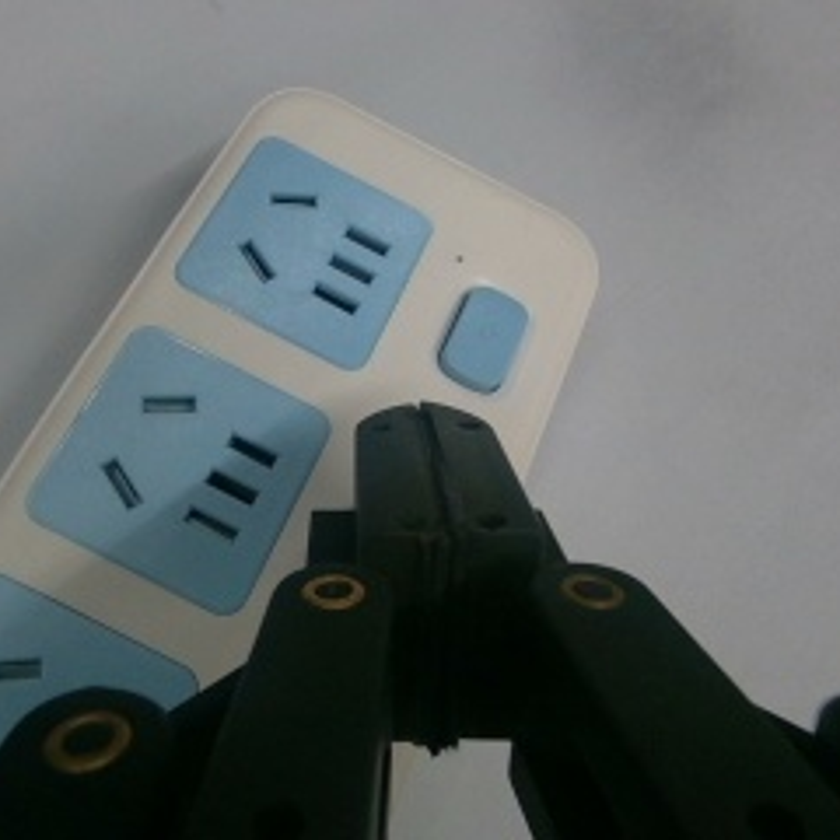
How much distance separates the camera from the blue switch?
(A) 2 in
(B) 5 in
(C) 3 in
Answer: B
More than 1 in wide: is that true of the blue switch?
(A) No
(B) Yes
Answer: A
